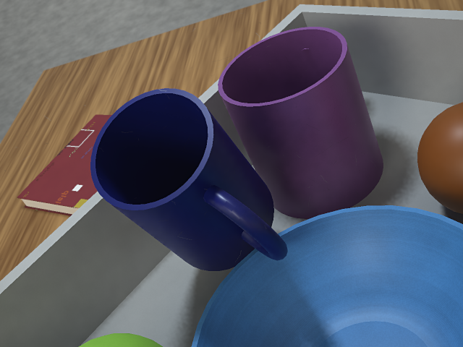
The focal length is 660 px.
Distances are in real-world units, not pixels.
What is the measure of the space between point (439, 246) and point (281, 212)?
0.137 m

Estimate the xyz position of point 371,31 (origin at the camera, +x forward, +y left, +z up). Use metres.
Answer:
(0.482, -0.102, 0.103)

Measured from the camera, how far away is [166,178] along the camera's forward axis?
40.6 cm

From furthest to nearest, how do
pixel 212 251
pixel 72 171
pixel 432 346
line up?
pixel 72 171 > pixel 212 251 > pixel 432 346

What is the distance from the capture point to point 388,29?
18.51 inches

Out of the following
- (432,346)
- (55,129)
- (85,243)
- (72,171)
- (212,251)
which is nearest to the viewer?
(432,346)

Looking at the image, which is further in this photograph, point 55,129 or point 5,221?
point 55,129

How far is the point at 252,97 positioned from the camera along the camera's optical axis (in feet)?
1.520

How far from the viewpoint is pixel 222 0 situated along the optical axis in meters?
2.776

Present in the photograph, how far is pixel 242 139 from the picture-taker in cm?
42.9

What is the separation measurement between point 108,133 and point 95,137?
10.95 inches

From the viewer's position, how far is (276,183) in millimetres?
434

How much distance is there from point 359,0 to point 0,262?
0.419 metres

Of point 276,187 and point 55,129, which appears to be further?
point 55,129

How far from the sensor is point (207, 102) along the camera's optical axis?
468 mm

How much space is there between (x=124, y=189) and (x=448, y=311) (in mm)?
183

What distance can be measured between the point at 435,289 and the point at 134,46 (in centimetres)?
53.7

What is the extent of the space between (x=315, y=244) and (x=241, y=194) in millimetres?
56

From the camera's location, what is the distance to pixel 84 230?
418 millimetres

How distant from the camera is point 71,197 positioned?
560mm

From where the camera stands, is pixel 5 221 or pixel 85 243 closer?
pixel 85 243

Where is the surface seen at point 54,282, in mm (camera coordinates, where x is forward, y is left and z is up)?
(411, 110, -68)

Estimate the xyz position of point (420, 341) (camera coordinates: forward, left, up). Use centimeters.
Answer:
(33.9, -9.7, -8.6)
